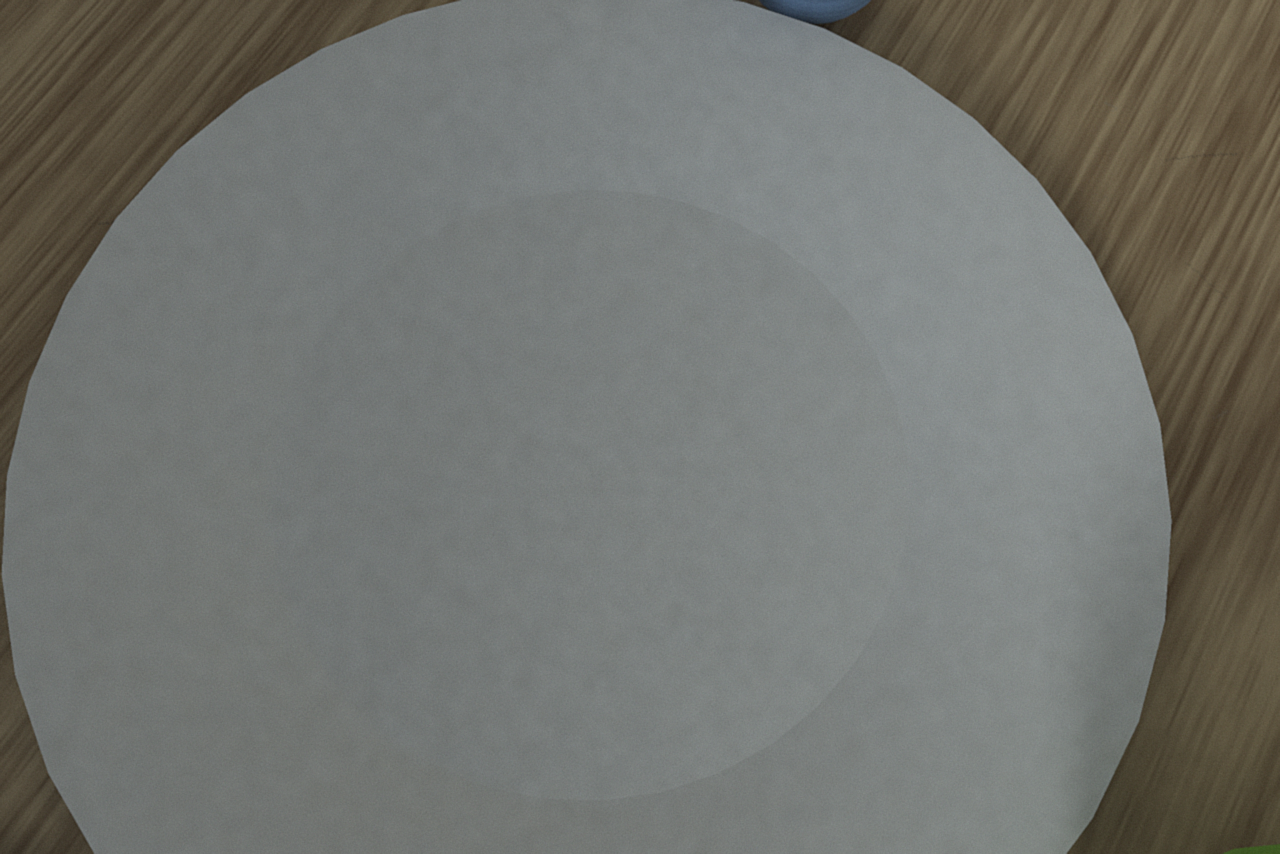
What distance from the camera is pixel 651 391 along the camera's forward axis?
11.21 inches

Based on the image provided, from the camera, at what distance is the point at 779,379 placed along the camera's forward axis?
286 millimetres

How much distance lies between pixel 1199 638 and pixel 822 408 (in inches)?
3.90

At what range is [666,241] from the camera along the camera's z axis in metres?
0.299

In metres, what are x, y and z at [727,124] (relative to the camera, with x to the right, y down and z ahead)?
(0.022, -0.077, 0.303)

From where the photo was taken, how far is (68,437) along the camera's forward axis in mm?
270

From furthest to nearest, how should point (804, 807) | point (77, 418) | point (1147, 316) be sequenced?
point (1147, 316) → point (77, 418) → point (804, 807)

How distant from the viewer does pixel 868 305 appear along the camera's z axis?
29.1cm

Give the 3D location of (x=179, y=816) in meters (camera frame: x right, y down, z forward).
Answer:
(-0.094, 0.080, 0.242)

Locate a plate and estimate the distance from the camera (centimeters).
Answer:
[587, 463], 27.8 centimeters

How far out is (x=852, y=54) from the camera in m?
0.304

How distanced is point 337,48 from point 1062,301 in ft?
0.630

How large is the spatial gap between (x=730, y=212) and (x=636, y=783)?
0.141 meters

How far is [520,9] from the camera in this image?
1.016 ft

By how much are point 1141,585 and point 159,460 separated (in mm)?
221

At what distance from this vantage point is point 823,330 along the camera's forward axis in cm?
29.0

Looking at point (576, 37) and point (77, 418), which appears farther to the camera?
point (576, 37)

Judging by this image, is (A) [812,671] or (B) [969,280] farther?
(B) [969,280]
